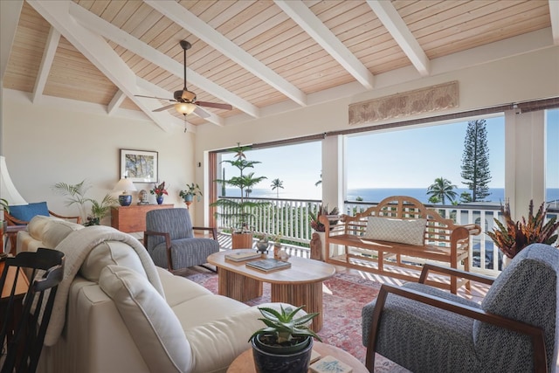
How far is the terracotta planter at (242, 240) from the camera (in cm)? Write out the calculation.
Endpoints: (231, 241), (252, 241)
Actual span ~ 31.4 cm
Apparent span = 252 - 231 = 21 px
Focal length ~ 300 px
Distance from the camera = focal length * actual span / apparent span = 300 * 31.4 / 21 = 448.6 cm
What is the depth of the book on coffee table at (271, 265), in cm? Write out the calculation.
Endpoints: (245, 265), (291, 265)
Actual span ~ 38.9 cm
Apparent span = 291 - 245 = 46 px
Distance from the camera = focal length * actual span / apparent span = 300 * 38.9 / 46 = 253.7 cm
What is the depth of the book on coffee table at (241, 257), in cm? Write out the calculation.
Endpoints: (225, 259), (262, 254)
Actual span ~ 36.1 cm
Apparent span = sqrt((262 - 225)**2 + (259 - 254)**2) = 37 px
Distance from the camera = focal length * actual span / apparent span = 300 * 36.1 / 37 = 292.7 cm
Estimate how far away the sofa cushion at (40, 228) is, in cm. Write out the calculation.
Endpoints: (53, 216), (31, 237)
Actual span ~ 20.5 cm
Apparent span = sqrt((53 - 31)**2 + (237 - 216)**2) = 30 px
Distance from the camera = focal length * actual span / apparent span = 300 * 20.5 / 30 = 205.0 cm
